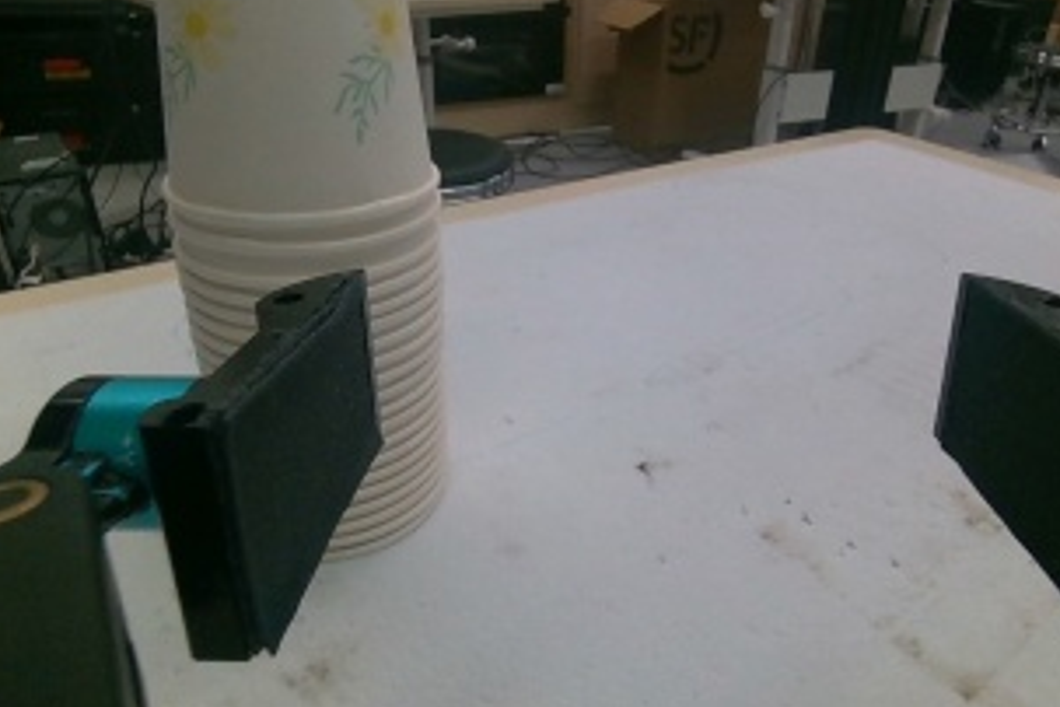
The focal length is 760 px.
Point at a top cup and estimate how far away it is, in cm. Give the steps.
Pixel: (295, 124)
Opposite edges: (163, 56), (411, 37)
Apparent size = √((411 - 163)² + (56 - 37)²) = 249 px
Physical size ≈ 5.7 cm
Distance from the camera = focal length × physical size / apparent size = 760 × 5.7 / 249 = 17.4 cm
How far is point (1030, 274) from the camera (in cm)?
45.1
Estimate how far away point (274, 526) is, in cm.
7.4
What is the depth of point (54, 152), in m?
1.471
